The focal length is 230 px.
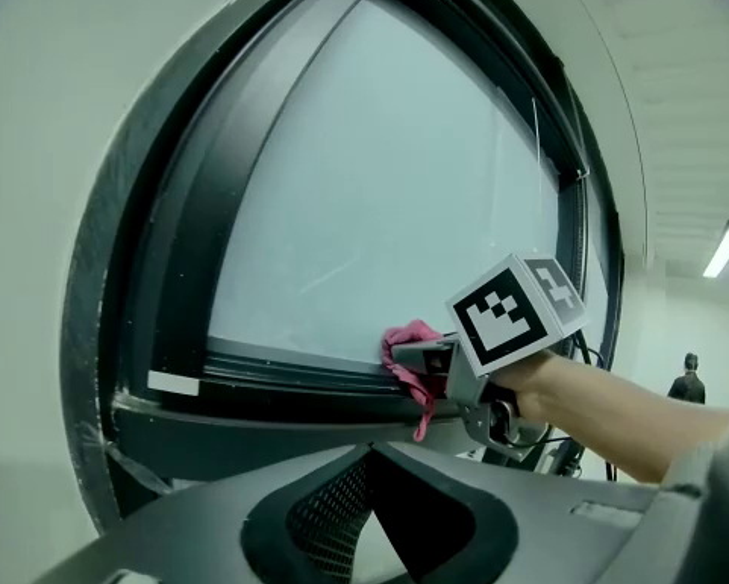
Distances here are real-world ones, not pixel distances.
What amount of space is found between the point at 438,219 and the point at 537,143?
579mm

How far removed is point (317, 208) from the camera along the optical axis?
0.256m

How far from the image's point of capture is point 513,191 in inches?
18.28

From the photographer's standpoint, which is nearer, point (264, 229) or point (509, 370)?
point (509, 370)

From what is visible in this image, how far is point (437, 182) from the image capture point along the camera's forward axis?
1.133ft

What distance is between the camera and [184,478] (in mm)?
117

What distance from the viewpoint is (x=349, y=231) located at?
27.5 cm

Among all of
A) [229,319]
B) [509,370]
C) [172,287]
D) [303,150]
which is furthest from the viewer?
[303,150]

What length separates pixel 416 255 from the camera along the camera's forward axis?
0.326 m

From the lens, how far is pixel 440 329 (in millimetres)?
356

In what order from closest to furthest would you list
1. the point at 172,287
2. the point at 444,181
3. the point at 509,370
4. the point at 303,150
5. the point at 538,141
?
1. the point at 172,287
2. the point at 509,370
3. the point at 303,150
4. the point at 444,181
5. the point at 538,141

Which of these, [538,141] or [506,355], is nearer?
[506,355]

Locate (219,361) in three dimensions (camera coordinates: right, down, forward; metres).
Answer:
(-0.108, 0.049, 0.146)

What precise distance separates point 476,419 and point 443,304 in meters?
0.210

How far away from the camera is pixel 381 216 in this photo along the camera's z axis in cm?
29.7

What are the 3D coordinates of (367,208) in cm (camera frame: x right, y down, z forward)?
(0.4, -10.7, 28.7)

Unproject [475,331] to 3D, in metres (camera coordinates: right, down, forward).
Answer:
(0.079, 0.027, 0.152)

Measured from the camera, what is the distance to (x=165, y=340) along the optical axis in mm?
111

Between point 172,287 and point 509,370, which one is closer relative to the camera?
point 172,287

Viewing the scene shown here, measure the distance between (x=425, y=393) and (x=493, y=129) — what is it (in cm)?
56.7

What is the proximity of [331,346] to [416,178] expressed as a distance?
26.9 centimetres

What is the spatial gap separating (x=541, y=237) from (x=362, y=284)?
0.574m

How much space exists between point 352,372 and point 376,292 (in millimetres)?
114
